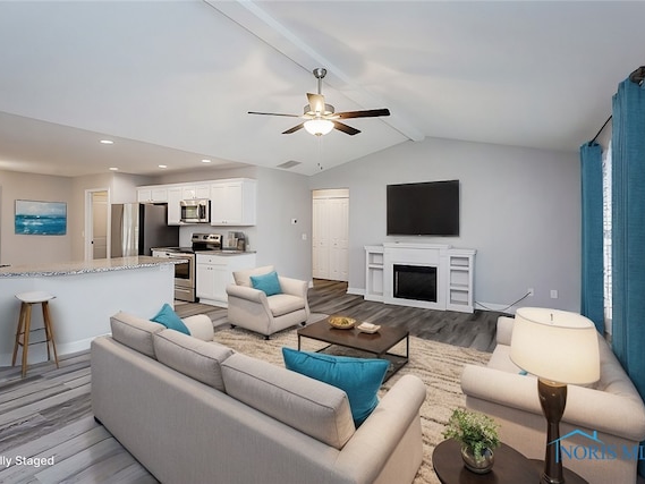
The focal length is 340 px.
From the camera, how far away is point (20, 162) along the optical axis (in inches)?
231

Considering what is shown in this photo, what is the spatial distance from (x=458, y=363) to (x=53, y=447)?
343 centimetres

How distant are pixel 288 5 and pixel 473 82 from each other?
1.82m

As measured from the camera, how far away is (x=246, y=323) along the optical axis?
4.33 metres

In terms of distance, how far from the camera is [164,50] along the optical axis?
2.96 metres

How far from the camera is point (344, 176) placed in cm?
725

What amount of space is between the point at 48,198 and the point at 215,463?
8.20 meters

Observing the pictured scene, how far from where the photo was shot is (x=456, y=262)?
5991 mm

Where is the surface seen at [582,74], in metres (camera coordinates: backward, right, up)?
(-2.64, 1.96, 1.27)

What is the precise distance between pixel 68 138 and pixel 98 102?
138cm

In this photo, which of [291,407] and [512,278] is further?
[512,278]

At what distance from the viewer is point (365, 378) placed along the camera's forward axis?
5.02ft

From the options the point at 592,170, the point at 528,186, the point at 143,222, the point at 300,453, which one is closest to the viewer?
the point at 300,453

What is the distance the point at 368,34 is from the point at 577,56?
146 centimetres

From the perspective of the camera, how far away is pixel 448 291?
5936mm

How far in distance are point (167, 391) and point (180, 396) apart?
13 centimetres

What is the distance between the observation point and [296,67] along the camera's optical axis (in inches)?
141

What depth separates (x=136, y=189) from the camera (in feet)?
24.0

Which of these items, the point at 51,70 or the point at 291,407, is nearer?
the point at 291,407

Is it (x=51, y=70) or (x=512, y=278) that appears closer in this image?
(x=51, y=70)

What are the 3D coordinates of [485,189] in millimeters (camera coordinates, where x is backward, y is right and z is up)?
(-5864, 2747, 879)

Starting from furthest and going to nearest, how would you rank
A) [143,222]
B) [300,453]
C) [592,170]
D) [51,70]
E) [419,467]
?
1. [143,222]
2. [592,170]
3. [51,70]
4. [419,467]
5. [300,453]

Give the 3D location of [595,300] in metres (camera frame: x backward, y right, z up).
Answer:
(-3.41, 2.65, -0.57)
